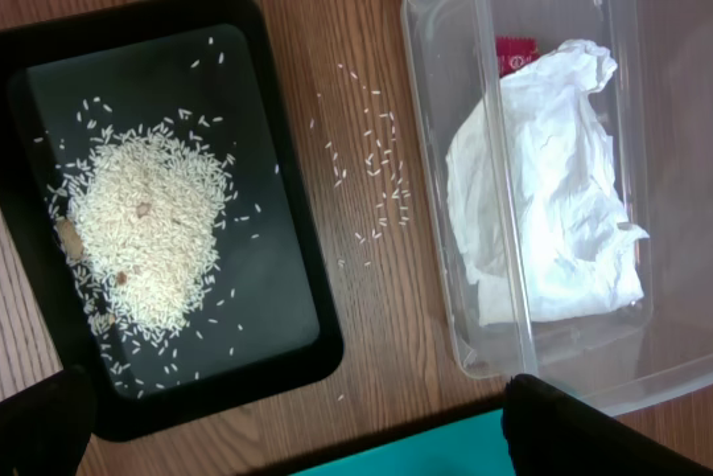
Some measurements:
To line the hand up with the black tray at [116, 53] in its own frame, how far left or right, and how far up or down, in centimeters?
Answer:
left: 12.6, up: 5.8
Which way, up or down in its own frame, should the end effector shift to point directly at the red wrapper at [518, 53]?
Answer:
up
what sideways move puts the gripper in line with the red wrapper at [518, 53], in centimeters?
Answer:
right: 14.9
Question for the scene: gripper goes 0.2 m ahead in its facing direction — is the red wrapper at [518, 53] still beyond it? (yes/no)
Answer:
yes
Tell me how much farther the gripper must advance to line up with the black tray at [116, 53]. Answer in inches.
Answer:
9.7
